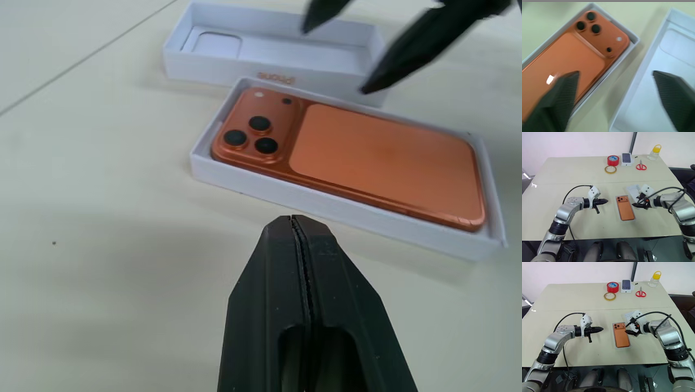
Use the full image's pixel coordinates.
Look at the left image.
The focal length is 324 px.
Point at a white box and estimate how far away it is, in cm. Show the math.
Location: (210, 168)
Edge pixels: (211, 121), (499, 205)
Size in pixels = sqrt((499 - 211)**2 + (205 - 121)**2) = 300 px
Real size ~ 17.5 cm
Depth = focal length * real size / size in pixels = 324 * 17.5 / 300 = 18.9 cm
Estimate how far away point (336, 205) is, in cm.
17.8
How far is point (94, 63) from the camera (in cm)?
27.0
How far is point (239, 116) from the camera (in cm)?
20.5
